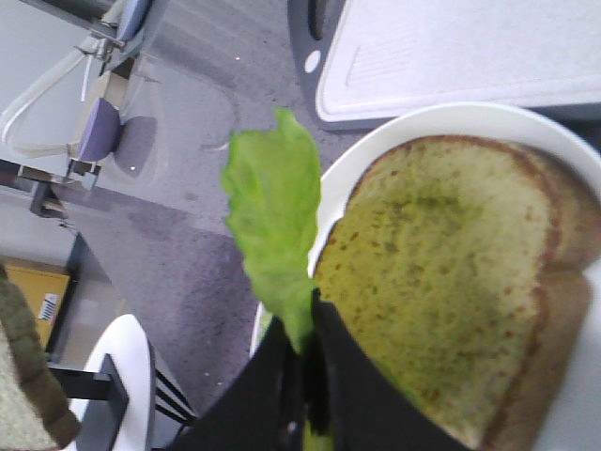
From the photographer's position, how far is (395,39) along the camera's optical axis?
0.805ft

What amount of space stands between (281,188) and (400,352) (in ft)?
0.27

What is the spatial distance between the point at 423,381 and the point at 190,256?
0.29m

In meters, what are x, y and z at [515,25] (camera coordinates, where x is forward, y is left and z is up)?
(0.184, -0.086, 0.075)

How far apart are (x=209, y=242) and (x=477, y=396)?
280 mm

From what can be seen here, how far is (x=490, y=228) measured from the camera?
0.470 ft

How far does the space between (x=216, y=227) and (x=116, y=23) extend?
112.5 centimetres

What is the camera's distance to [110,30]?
1262mm

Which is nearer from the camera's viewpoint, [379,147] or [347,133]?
[379,147]

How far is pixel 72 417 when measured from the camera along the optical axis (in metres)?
0.27

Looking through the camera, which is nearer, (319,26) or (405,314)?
(405,314)

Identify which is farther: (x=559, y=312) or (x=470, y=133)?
(x=470, y=133)

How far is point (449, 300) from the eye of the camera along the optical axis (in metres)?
0.15

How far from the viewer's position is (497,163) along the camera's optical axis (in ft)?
0.49

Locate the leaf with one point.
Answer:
(271, 207)

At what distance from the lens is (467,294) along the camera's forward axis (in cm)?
14.3

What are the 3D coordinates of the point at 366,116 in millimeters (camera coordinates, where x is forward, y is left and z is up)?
(246, -37, 52)

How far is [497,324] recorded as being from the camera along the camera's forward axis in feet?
0.44
